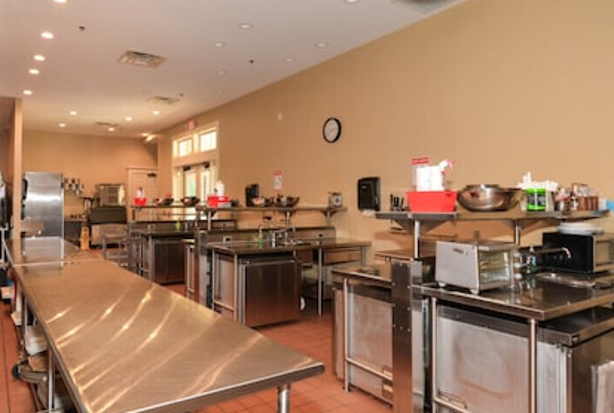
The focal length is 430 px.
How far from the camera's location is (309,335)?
4391 millimetres

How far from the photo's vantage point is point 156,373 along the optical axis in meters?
1.15

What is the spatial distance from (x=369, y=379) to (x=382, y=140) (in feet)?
9.72

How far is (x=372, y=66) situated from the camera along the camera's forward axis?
5293 millimetres

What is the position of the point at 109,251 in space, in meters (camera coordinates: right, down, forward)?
(-4.46, 1.02, 9.24)

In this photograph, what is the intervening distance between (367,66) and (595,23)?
7.80 feet

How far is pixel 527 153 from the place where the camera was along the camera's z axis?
393 centimetres

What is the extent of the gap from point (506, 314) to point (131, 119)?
9.34 metres

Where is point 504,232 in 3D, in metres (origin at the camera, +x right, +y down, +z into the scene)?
(1.80, 0.23, 4.19)

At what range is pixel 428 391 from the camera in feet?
8.56

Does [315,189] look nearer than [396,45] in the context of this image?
No

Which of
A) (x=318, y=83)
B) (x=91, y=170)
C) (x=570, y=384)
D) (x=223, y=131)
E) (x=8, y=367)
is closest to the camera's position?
(x=570, y=384)

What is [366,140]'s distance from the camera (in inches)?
212

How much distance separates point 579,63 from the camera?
3601 millimetres

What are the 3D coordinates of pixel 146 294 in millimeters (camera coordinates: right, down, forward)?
(-787, 430, 2025)

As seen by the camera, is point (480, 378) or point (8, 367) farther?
point (8, 367)

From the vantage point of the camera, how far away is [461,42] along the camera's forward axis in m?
4.37

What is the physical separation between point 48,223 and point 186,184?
3.32m

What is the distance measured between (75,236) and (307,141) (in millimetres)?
8218

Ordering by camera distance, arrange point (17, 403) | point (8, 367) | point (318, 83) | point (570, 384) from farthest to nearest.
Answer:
point (318, 83), point (8, 367), point (17, 403), point (570, 384)

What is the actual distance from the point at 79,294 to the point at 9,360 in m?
2.19

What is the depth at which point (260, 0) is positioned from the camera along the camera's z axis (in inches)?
159

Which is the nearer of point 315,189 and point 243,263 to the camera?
point 243,263
